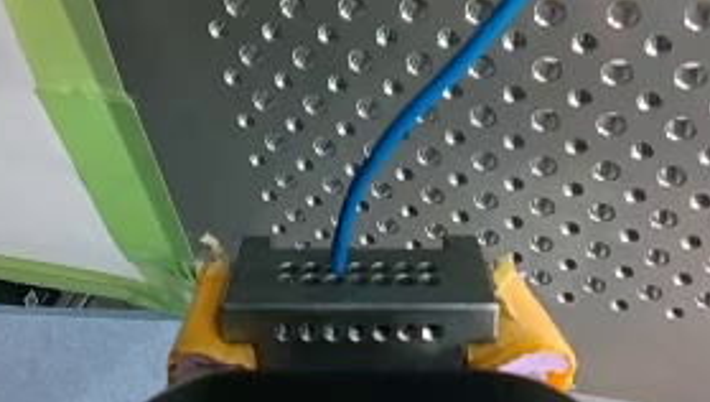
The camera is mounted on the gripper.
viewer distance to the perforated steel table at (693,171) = 0.255 m.
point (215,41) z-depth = 0.271 m.
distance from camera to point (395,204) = 0.306 m.
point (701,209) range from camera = 0.266 m.
